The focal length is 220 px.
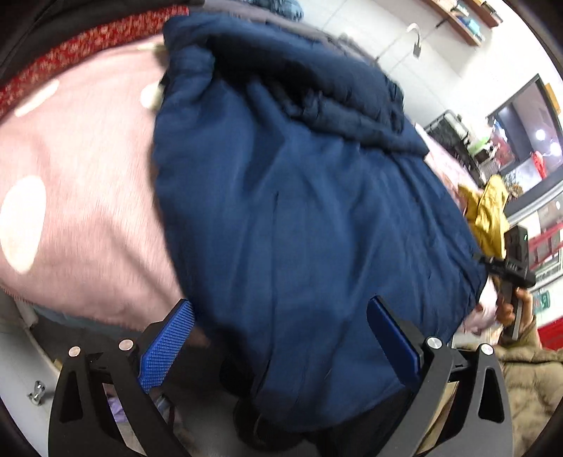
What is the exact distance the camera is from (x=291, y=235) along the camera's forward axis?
15.0 centimetres

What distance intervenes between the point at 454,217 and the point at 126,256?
0.469 metres

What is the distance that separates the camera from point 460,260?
0.264 m

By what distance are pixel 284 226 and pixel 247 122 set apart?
0.107 meters

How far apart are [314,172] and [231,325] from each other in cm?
14.3

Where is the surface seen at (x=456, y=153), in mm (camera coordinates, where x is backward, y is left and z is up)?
(-865, -999, 473)

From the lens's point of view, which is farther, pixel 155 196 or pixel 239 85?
pixel 239 85

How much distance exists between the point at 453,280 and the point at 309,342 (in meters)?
0.250

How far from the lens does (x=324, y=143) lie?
8.72 inches

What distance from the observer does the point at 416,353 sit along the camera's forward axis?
0.060m

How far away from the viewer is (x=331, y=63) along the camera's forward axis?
0.652ft

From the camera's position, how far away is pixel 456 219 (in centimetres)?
30.9

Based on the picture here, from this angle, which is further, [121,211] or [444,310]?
[444,310]

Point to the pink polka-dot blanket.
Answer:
(81, 148)

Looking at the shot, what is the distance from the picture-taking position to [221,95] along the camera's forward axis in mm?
171

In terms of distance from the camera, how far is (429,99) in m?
1.111

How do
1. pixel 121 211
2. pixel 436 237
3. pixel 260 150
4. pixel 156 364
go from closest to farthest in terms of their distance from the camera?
pixel 156 364
pixel 121 211
pixel 260 150
pixel 436 237

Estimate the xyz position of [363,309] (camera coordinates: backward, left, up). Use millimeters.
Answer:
(-153, -64, -57)
